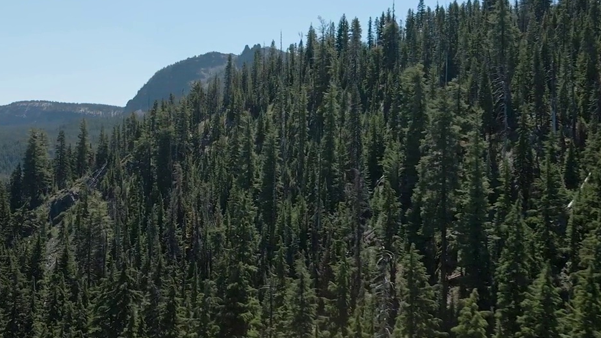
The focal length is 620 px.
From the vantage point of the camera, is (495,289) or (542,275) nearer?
(542,275)

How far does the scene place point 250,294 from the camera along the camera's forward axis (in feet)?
196

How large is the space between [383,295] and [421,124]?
2882 cm

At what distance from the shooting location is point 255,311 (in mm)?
60182

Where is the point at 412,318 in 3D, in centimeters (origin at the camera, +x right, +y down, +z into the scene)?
(756, 1002, 4142)

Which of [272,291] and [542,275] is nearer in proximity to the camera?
[542,275]

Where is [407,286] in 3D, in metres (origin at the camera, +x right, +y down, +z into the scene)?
(7.38, 8.16, 42.63)

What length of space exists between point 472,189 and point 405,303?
17.2m

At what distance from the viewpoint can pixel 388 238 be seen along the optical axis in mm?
63930

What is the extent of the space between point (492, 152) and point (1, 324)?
6379cm

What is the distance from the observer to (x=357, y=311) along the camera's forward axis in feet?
145

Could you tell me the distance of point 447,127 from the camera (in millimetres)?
51820

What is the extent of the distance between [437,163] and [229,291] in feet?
70.5

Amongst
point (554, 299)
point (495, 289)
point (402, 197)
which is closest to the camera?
point (554, 299)

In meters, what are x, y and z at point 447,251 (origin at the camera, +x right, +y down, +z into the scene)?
(14.72, 8.30, 61.47)

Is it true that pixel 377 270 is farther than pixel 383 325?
Yes

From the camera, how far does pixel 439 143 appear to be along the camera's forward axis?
5203 centimetres

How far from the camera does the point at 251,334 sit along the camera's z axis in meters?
54.2

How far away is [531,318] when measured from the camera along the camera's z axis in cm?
4270

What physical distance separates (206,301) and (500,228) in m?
26.4

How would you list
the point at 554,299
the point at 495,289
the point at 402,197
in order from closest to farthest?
1. the point at 554,299
2. the point at 495,289
3. the point at 402,197

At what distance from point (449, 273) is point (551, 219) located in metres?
11.1

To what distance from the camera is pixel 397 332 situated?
4286 centimetres
